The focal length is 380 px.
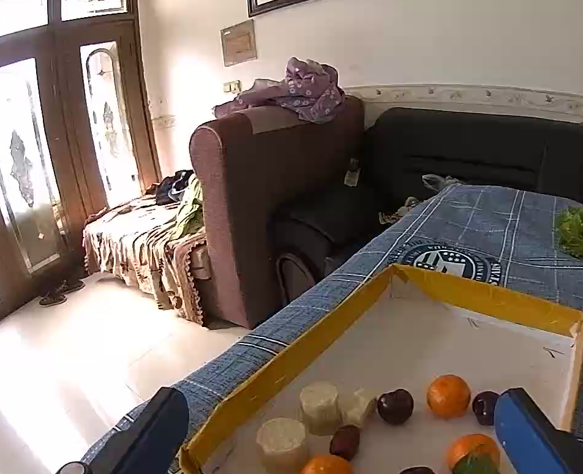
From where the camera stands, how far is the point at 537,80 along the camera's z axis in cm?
135.7

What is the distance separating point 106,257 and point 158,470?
246.6cm

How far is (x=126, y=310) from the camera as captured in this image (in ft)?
6.67

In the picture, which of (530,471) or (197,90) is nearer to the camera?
(530,471)

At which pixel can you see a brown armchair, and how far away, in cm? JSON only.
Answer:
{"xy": [277, 188], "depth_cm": 152.9}

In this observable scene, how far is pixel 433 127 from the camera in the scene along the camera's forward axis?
1581 millimetres

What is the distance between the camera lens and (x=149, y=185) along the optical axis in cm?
324.9

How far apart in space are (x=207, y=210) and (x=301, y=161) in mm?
442

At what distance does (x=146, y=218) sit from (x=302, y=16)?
1.51 meters

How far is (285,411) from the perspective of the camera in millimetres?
286

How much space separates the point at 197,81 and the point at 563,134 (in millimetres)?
2480

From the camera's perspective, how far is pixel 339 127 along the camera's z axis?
5.610ft

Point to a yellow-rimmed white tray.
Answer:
(574,354)

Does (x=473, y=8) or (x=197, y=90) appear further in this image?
(x=197, y=90)

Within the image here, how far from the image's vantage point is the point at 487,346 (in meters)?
0.32

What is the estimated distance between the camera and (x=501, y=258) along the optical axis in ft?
1.57

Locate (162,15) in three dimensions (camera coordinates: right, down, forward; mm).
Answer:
(-1131, -1873, 2650)

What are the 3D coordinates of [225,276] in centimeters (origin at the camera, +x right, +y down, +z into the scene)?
(-27.9, 16.2, 157.4)

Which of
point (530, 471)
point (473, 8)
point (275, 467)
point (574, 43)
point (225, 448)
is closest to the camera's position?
point (530, 471)
